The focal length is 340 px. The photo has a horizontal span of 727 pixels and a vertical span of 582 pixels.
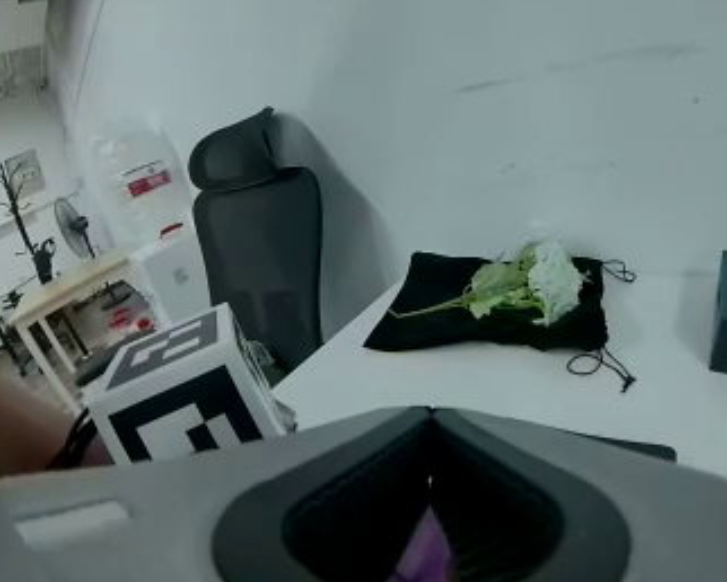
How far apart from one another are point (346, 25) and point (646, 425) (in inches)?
28.78

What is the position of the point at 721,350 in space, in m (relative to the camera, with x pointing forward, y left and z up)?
(0.222, -0.337, -0.073)

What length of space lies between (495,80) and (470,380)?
0.41 meters

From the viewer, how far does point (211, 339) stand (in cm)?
14.6

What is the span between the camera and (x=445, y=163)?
0.54 m

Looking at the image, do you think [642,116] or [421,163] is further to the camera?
[421,163]

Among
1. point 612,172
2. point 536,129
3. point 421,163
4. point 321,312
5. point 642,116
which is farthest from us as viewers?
point 321,312

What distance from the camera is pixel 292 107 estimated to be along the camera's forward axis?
0.71 meters

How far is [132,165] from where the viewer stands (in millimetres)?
1197

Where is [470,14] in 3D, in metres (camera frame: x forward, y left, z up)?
(0.378, -0.139, 0.397)

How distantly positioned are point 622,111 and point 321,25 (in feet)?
1.83

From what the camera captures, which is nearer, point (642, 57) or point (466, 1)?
point (642, 57)

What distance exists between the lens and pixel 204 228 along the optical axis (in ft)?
3.21

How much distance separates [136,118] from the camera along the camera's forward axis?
1271 millimetres

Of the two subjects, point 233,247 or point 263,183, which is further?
point 233,247

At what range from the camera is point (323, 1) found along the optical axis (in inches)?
20.42

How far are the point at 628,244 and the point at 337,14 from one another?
2.115 ft

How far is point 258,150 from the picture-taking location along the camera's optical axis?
72.6 centimetres

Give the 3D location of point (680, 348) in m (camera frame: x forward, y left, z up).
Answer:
(0.279, -0.342, -0.077)

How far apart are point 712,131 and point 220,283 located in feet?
3.69

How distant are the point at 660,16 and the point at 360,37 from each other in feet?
1.57

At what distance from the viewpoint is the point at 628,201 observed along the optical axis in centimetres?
37.3

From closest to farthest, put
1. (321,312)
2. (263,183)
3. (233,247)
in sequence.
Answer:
(263,183) < (233,247) < (321,312)
